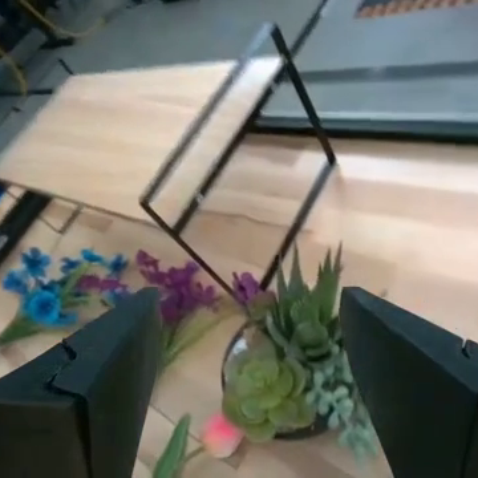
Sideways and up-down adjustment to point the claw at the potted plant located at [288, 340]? 3.7 cm right / 11.7 cm down.
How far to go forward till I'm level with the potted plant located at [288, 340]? Approximately 15.8 cm.
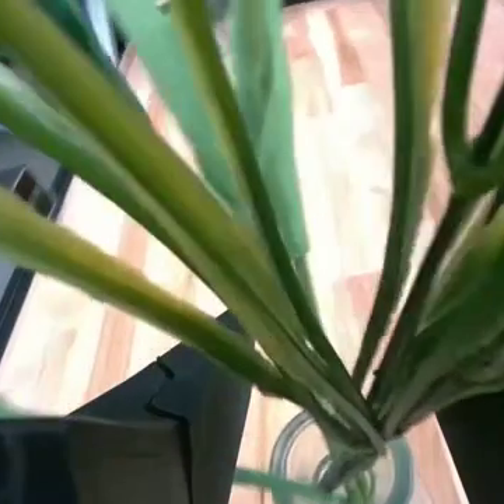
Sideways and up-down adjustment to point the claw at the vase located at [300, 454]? 1.2 cm left / 13.2 cm down.
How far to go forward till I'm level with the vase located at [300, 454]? Approximately 9.2 cm.
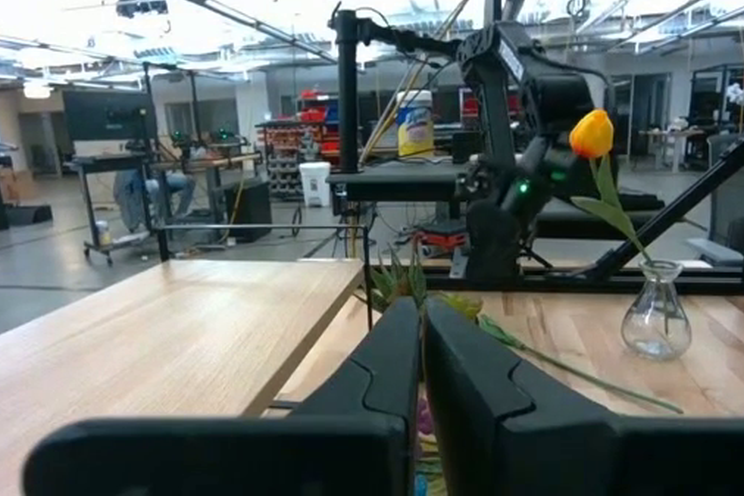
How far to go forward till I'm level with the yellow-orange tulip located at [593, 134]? Approximately 37.6 cm.
